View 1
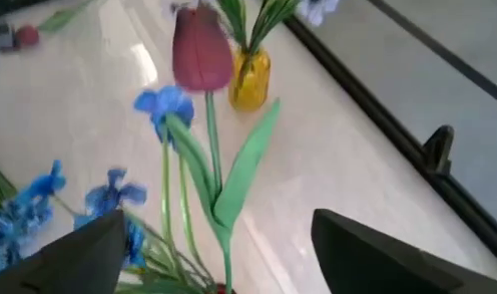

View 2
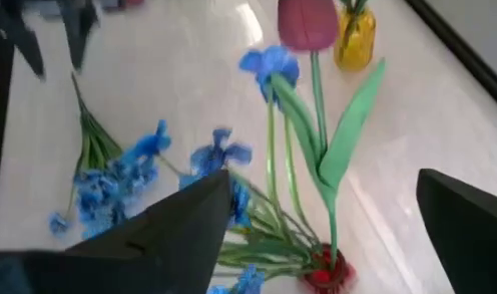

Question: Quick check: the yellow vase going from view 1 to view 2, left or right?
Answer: right

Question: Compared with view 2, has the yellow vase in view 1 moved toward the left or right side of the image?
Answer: left

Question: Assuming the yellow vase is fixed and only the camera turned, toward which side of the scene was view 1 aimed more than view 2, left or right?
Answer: right

